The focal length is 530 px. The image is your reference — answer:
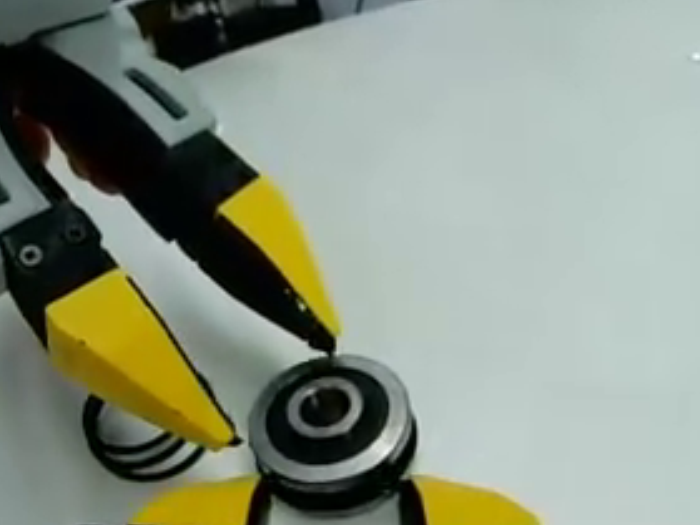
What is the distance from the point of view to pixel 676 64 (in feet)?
1.133

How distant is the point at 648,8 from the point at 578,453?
0.607 metres

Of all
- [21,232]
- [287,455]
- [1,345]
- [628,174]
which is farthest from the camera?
[628,174]

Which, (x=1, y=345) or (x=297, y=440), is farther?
(x=1, y=345)

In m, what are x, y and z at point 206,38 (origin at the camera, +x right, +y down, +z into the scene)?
(-0.873, -1.349, 2.939)

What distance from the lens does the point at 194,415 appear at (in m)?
0.104

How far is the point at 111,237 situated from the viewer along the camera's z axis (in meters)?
0.263

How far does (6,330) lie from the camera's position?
208 mm

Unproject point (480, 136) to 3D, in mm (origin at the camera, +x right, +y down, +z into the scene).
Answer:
(73, -69, 285)

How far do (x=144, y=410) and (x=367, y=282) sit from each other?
0.109 meters

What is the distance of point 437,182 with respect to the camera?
0.251 meters

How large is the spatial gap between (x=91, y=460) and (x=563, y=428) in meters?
0.140

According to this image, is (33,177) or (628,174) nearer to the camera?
(33,177)

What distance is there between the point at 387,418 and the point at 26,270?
8.9 cm

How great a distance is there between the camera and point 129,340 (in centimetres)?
10.3

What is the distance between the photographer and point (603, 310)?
0.539ft

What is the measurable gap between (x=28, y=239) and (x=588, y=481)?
145mm

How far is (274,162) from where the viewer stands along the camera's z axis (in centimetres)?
30.1

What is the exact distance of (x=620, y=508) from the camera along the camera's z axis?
10.9 centimetres

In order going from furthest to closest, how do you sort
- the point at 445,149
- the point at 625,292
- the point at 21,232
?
1. the point at 445,149
2. the point at 625,292
3. the point at 21,232

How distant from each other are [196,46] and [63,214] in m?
3.249

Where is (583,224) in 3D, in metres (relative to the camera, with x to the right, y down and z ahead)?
(0.096, -0.014, 0.204)

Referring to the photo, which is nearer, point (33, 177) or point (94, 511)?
point (33, 177)
